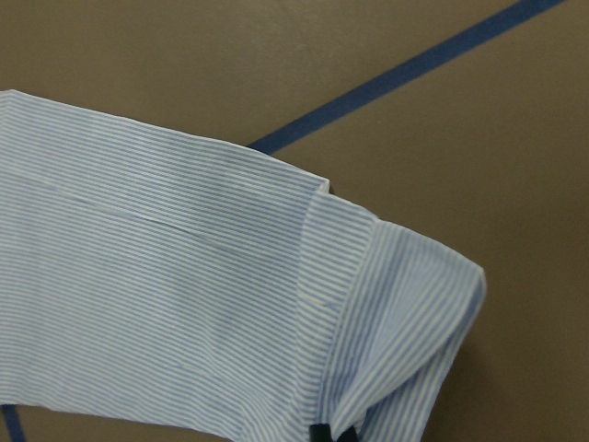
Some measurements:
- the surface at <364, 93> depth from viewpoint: 211 mm
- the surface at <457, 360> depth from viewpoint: 193 mm
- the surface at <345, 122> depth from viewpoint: 212 mm
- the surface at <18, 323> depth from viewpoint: 243 mm
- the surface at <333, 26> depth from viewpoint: 216 mm
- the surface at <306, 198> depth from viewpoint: 209 mm
